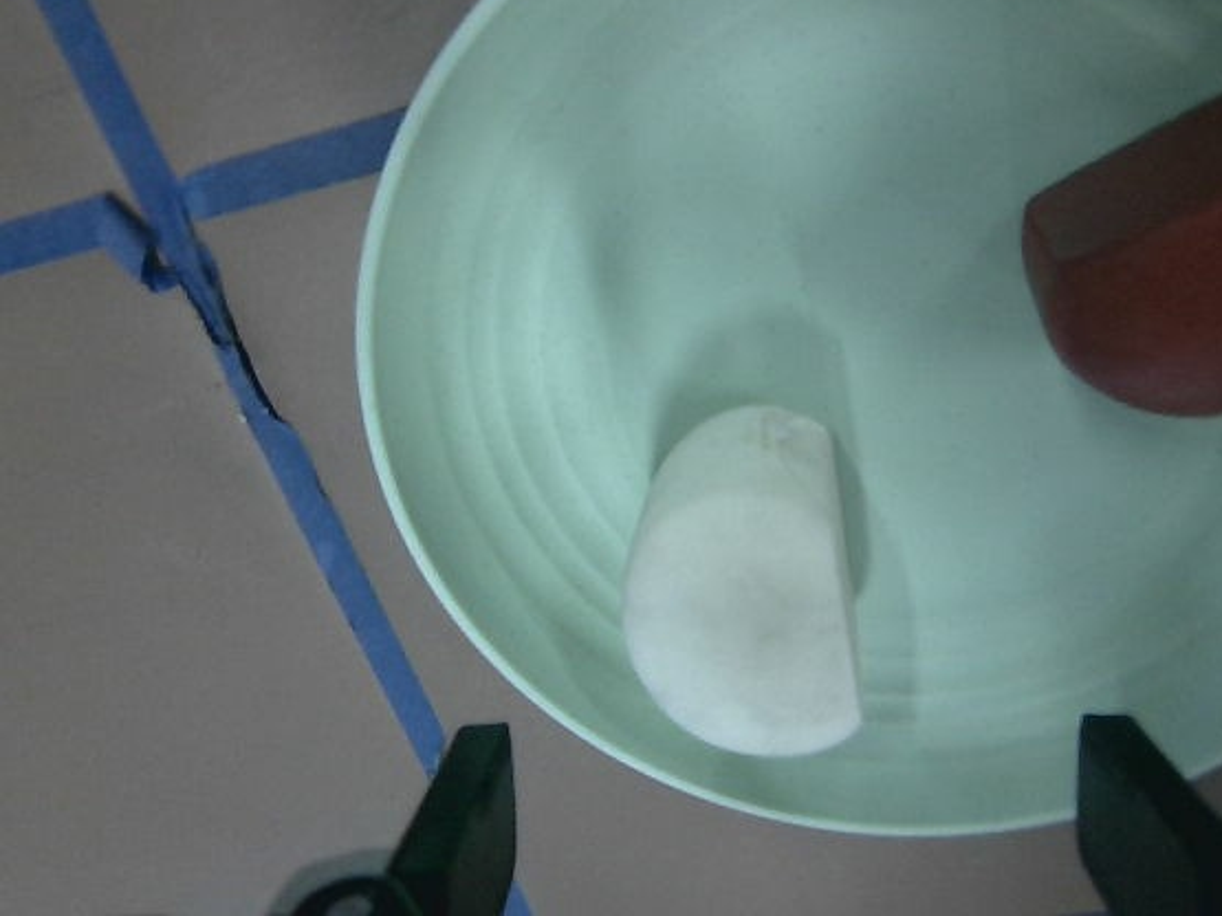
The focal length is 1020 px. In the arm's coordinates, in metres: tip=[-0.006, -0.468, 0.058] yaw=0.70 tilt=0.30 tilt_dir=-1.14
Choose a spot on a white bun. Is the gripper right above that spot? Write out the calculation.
White bun: at (745, 582)
Spot straight below the gripper: (791, 660)
Offset right in the image ≈ -0.008 m
Offset up in the image ≈ 0.015 m
Image right, in the arm's axes = (cos(yaw), sin(yaw)) = (cos(0.70), sin(0.70)) = (0.765, 0.644)
Image up, in the arm's axes = (-sin(yaw), cos(yaw)) = (-0.644, 0.765)
Move = offset right × image right + offset up × image up = -0.008 × (0.765, 0.644) + 0.015 × (-0.644, 0.765) = (-0.016, 0.006) m
New position = tip + move = (-0.006, -0.468) + (-0.016, 0.006) = (-0.022, -0.462) m
Distance to move = √((-0.016)² + 0.006²) = 0.017 m
Lined up (within 0.02 m)? 0.017 < 0.02, so yes
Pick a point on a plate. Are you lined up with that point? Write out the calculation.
Plate: at (663, 124)
Spot straight below the gripper: (791, 660)
Offset right in the image ≈ -0.023 m
Offset up in the image ≈ 0.089 m
Image right, in the arm's axes = (cos(yaw), sin(yaw)) = (cos(0.70), sin(0.70)) = (0.765, 0.644)
Image up, in the arm's axes = (-sin(yaw), cos(yaw)) = (-0.644, 0.765)
Move = offset right × image right + offset up × image up = -0.023 × (0.765, 0.644) + 0.089 × (-0.644, 0.765) = (-0.075, 0.053) m
New position = tip + move = (-0.006, -0.468) + (-0.075, 0.053) = (-0.081, -0.415) m
Distance to move = √((-0.075)² + 0.053²) = 0.092 m
Lined up (within 0.02 m)? 0.092 ≥ 0.02, so no
